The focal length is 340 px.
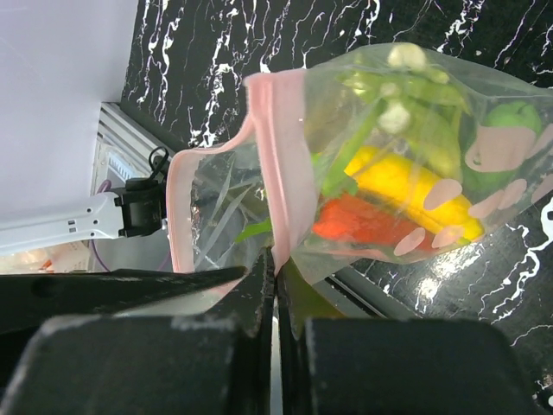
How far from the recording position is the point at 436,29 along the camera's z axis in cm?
35.4

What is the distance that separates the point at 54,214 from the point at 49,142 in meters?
0.349

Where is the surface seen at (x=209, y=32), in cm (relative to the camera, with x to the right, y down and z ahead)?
(-11.0, -28.0, 52.7)

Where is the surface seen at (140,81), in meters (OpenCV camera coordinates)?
(-0.269, -0.249, 0.648)

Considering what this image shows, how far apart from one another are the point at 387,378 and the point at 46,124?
0.823m

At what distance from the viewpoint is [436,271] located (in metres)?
0.405

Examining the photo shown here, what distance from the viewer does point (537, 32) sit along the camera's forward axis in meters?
0.310

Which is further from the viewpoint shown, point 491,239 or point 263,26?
point 263,26

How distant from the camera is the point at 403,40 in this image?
0.373 metres

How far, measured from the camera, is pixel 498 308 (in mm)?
375

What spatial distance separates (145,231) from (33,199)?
40.9cm

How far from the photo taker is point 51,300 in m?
0.120

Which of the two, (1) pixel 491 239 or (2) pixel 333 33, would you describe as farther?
(2) pixel 333 33

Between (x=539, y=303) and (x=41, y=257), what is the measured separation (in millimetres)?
955

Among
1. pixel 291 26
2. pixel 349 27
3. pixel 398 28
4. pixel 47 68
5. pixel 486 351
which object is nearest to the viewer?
pixel 486 351

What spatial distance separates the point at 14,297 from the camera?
11.3cm

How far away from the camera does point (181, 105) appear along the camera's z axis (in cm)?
59.7
